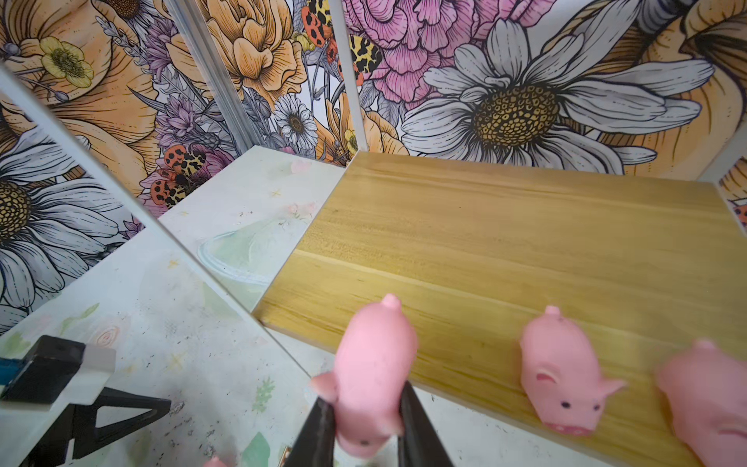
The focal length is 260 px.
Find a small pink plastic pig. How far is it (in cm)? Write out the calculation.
Pixel: (566, 388)
Endpoints: (531, 402), (593, 350)
Size in pixels = √((593 - 531)² + (402 - 350)²) = 81 px
Actual size ≈ 3.5 cm
Distance = focal length · actual size / size in pixels = 260 · 3.5 / 81 = 11.2 cm
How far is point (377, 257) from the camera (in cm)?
19.7
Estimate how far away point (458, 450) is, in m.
0.25
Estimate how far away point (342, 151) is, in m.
0.58
